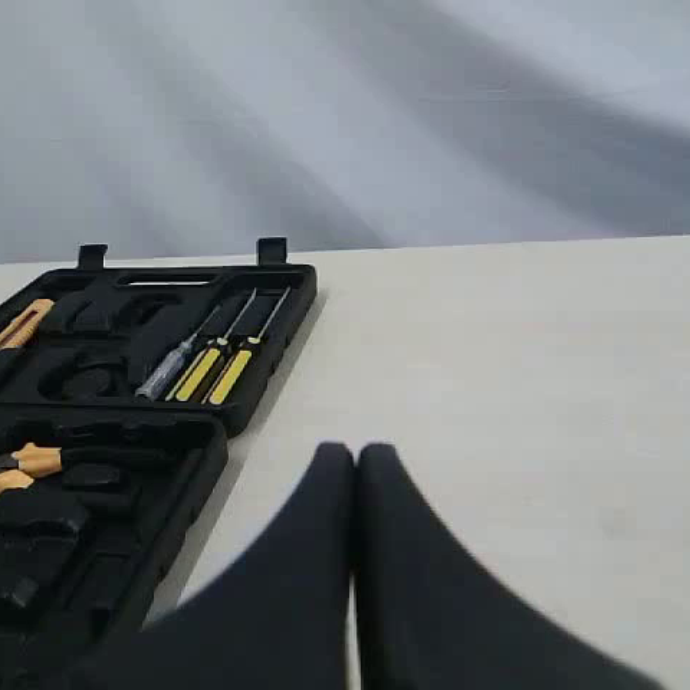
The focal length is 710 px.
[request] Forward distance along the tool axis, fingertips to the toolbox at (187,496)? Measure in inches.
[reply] 8.4 inches
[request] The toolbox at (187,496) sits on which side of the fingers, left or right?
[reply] left
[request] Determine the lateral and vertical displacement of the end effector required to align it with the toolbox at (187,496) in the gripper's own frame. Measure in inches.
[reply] 3.0 inches left, 5.6 inches down
